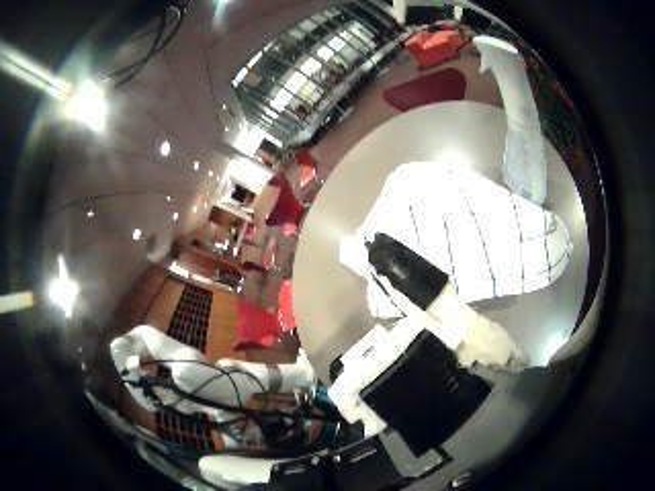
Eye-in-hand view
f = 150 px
In this image, the depth of the surface at (406,228) is roughly 0.295 m.
The surface at (254,293) and the surface at (361,195) differ in depth, and the closer of them is the surface at (361,195).
The picture puts the surface at (424,140) at a depth of 0.367 m.
A straight line from the surface at (424,140) to the surface at (193,166) would be 5.221 m long.
Of the surface at (213,354) and the surface at (193,166), the shallower in depth is the surface at (213,354).
The Euclidean distance from the surface at (353,168) to the surface at (213,354) measures 3.815 m.
Looking through the camera, the surface at (353,168) is about 0.626 m away.
A string stretched from the surface at (254,293) to the surface at (361,195) would measure 3.564 m.
